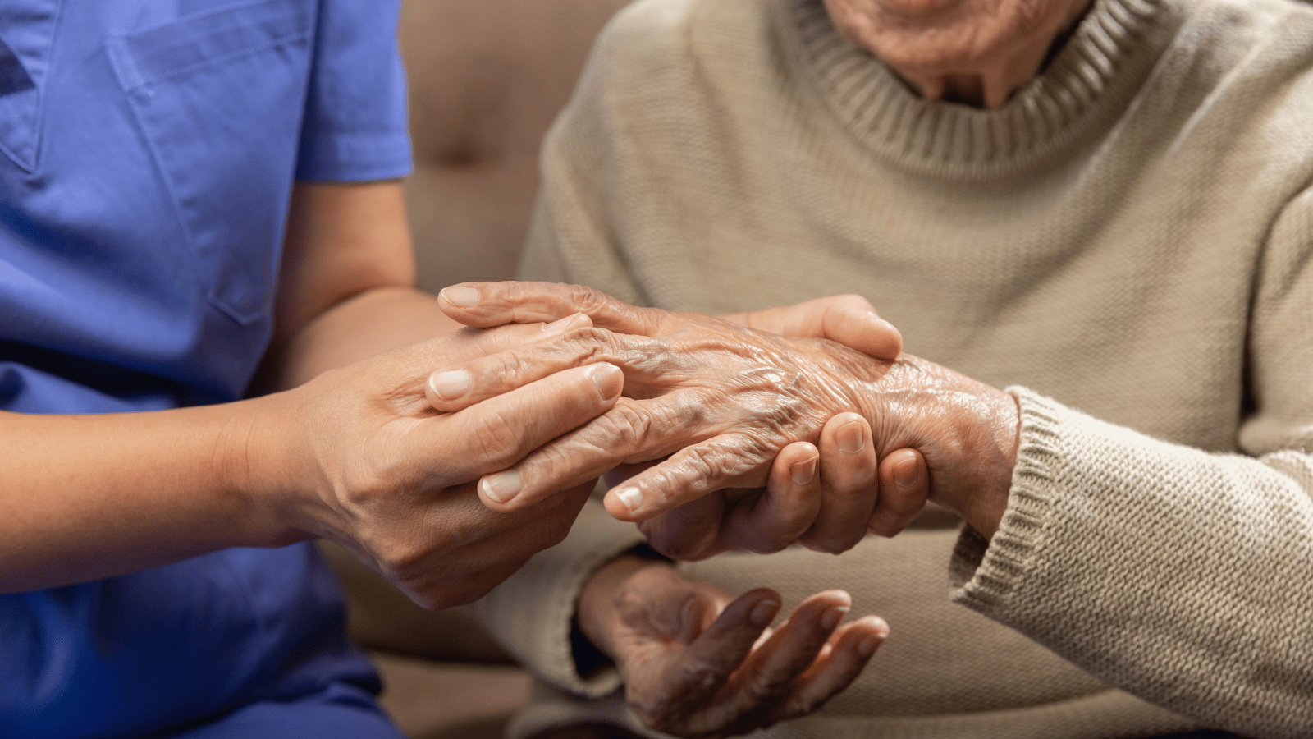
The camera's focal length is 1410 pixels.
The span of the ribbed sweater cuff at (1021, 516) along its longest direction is 3.5 inches.
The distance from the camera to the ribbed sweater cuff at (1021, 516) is 22.6 inches.
